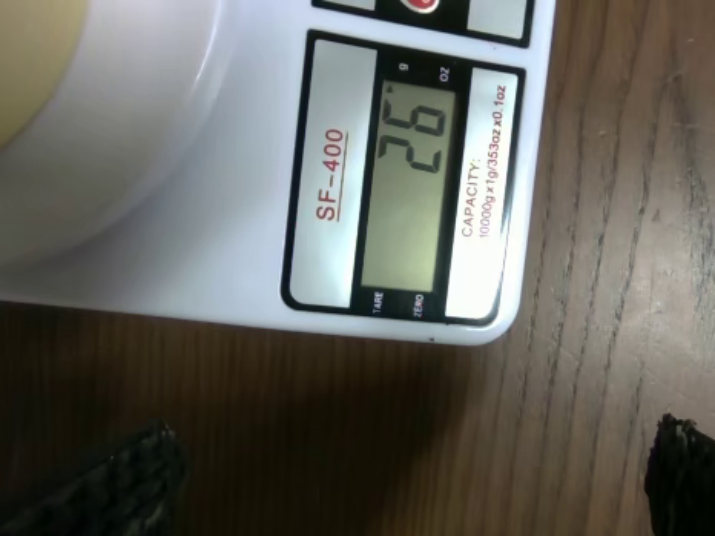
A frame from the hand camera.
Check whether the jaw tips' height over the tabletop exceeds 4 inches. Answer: nope
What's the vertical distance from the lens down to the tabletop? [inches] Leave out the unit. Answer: 5.8
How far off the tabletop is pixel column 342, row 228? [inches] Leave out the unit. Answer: 0.8
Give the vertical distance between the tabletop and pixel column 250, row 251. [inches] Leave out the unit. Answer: 0.9
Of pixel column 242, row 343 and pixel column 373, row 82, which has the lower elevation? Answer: pixel column 242, row 343
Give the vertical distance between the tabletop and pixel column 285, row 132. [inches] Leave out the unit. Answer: 0.9
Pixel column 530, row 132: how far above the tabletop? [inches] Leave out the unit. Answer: 0.6
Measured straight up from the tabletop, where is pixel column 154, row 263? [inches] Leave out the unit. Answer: 1.0
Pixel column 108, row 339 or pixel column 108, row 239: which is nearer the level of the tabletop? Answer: pixel column 108, row 339
